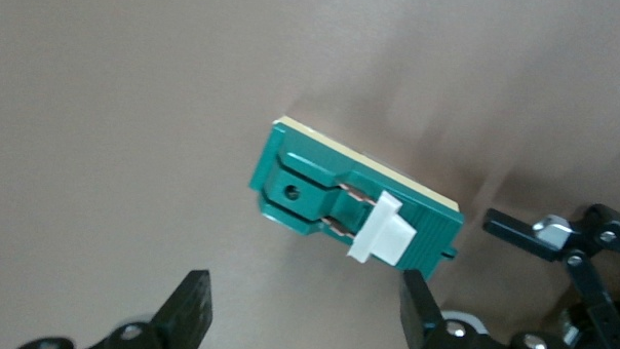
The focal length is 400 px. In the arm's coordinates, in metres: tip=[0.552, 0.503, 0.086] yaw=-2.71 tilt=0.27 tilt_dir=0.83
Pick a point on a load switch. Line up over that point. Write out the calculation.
Load switch: pixel (355, 210)
Spot straight below the gripper: (333, 234)
Offset right in the image ≈ 0.011 m
Offset up in the image ≈ 0.012 m
Image right, in the arm's axes = (cos(yaw), sin(yaw)) = (cos(-2.71), sin(-2.71)) = (-0.908, -0.418)
Image up, in the arm's axes = (-sin(yaw), cos(yaw)) = (0.418, -0.908)
Move = offset right · image right + offset up · image up = 0.011 · (-0.908, -0.418) + 0.012 · (0.418, -0.908) = (-0.005, -0.015) m
New position = tip + move = (0.552, 0.503) + (-0.005, -0.015) = (0.547, 0.488) m
Length of the move = √((-0.005)² + (-0.015)²) = 0.016 m
Lined up already (within 0.02 m)? 0.016 < 0.02, so yes
